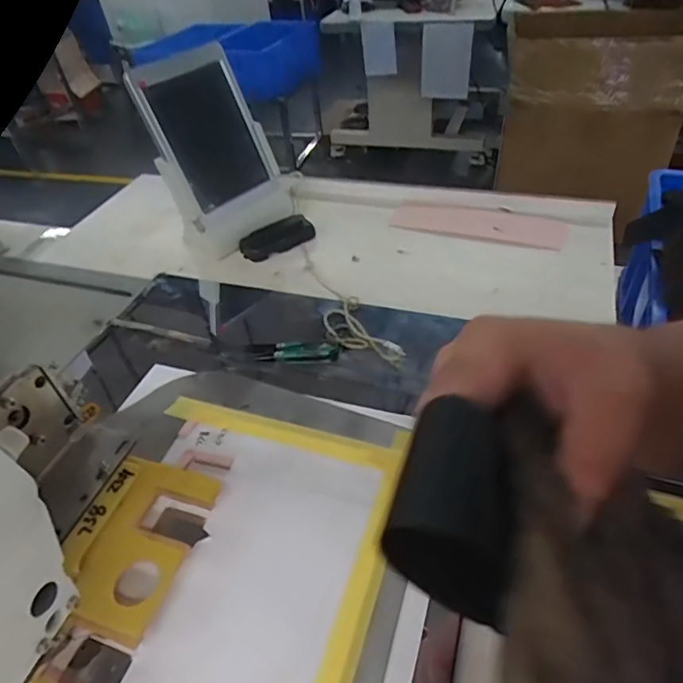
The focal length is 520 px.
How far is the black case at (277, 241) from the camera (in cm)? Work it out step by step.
Edges: (241, 253), (311, 223)
Actual size ≈ 11.2 cm
Size in pixels = sqrt((311 - 241)^2 + (253 - 223)^2) = 76 px
Distance = focal length * actual size / size in pixels = 520 * 11.2 / 76 = 76.6 cm
